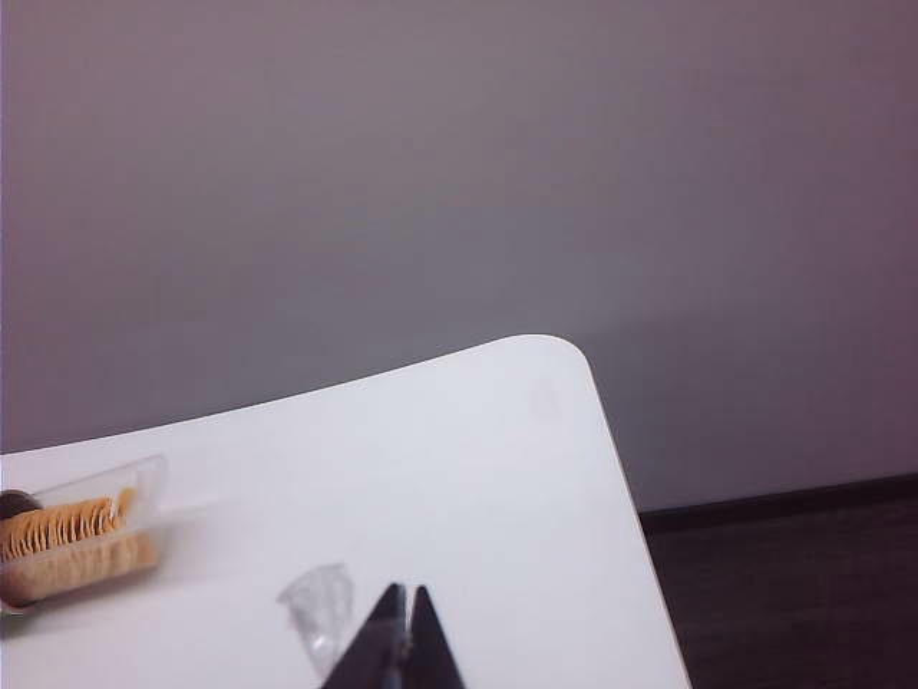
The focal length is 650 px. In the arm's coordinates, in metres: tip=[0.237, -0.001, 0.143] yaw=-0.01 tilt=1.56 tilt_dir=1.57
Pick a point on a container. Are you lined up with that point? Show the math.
Container: at (89, 528)
Going straight down, the gripper lands: below the picture
Offset right in the picture ≈ -0.250 m
Offset up in the picture ≈ 0.193 m
Picture right, in the arm's axes = (cos(yaw), sin(yaw)) = (cos(-0.01), sin(-0.01)) = (1.000, -0.010)
Picture up, in the arm's axes = (-sin(yaw), cos(yaw)) = (0.010, 1.000)
Move = offset right × picture right + offset up × picture up = -0.250 × (1.000, -0.010) + 0.193 × (0.010, 1.000) = (-0.248, 0.196) m
Target = tip + move = (0.237, -0.001) + (-0.248, 0.196) = (-0.011, 0.195) m
Length of the move = √((-0.248)² + 0.196²) = 0.316 m
Lined up (within 0.02 m)? 0.316 ≥ 0.02, so no
